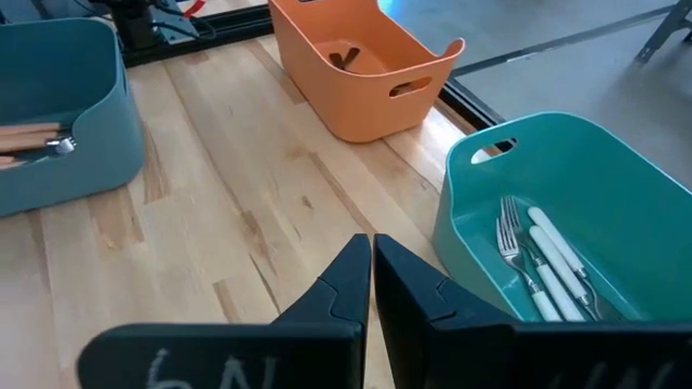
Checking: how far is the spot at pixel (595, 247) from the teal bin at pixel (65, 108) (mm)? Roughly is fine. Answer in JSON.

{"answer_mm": 664}

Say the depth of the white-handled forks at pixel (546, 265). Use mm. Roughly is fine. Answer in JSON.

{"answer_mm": 368}

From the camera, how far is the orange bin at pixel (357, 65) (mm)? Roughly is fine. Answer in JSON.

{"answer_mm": 594}

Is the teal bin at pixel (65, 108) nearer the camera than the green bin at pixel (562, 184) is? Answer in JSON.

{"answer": false}

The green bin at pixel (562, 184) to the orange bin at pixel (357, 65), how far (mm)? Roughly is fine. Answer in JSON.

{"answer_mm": 363}

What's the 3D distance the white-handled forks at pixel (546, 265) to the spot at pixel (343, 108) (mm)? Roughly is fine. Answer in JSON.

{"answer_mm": 282}

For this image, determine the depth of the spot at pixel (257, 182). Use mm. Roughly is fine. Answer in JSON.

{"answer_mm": 425}

